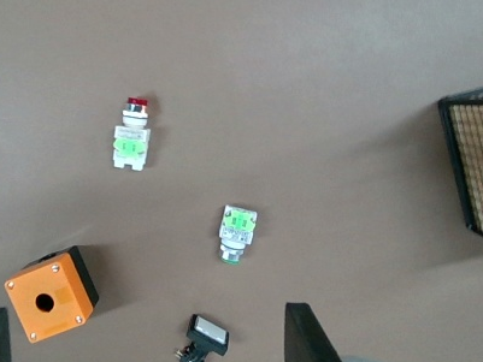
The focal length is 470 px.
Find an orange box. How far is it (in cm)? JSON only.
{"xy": [53, 296], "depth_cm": 51.8}
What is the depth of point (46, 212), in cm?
57.5
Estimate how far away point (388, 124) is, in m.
0.54
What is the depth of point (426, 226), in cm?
54.1
